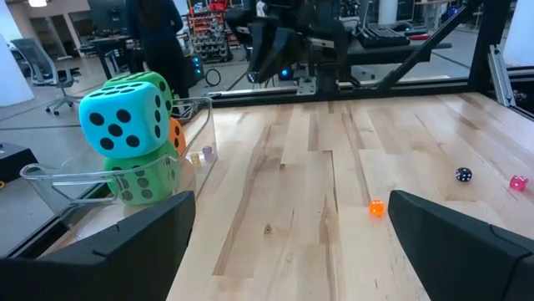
The black die @ [464, 174] is the target; the vertical direction the teal die @ [123, 111] needs to travel in the image is down.
The gripper is, relative to the teal die @ [123, 111] in this image, on the right.
direction to move the teal die @ [123, 111] to reach the black die @ [464, 174], left or right: right
